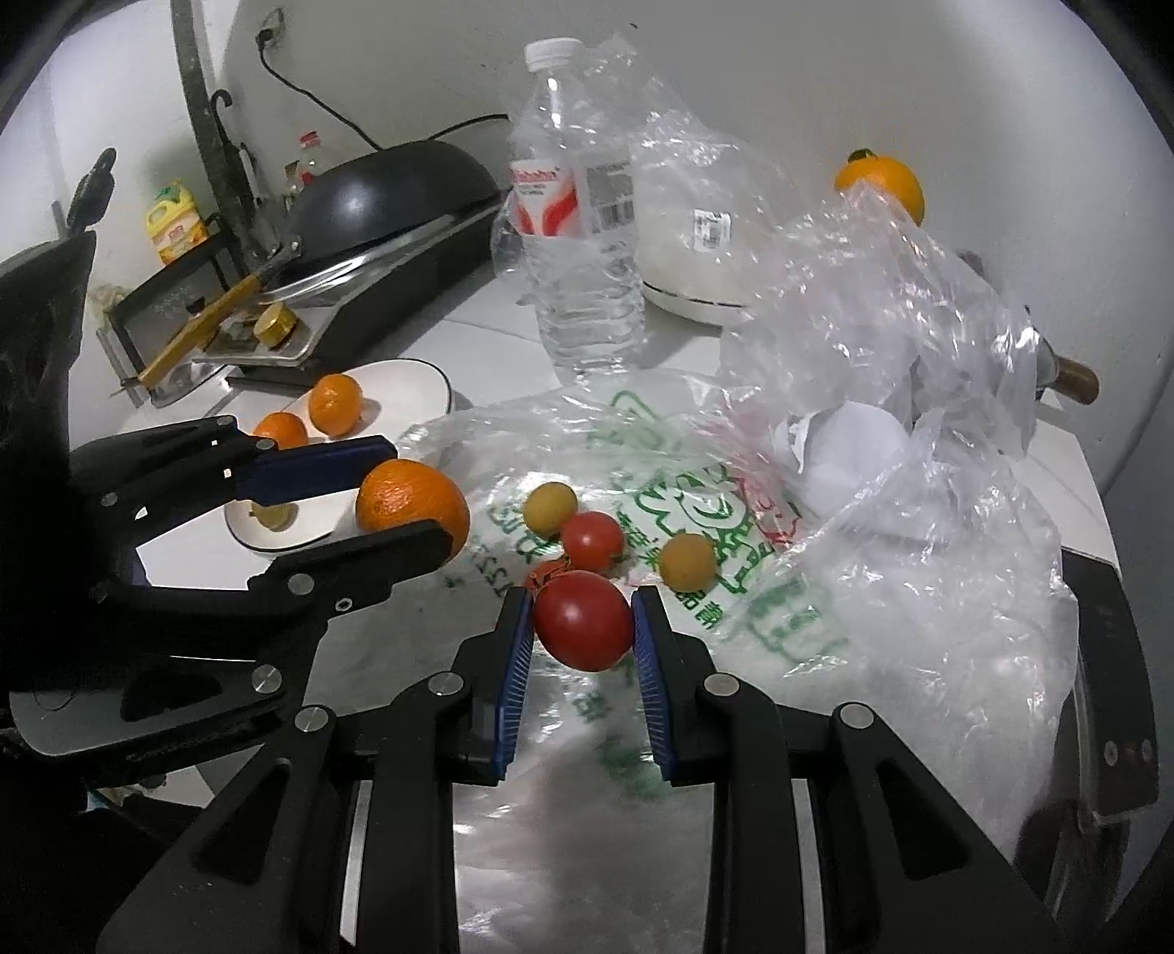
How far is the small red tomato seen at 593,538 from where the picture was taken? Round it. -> 19 cm
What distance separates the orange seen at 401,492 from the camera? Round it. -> 13 cm
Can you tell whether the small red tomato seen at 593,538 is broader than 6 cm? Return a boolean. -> false
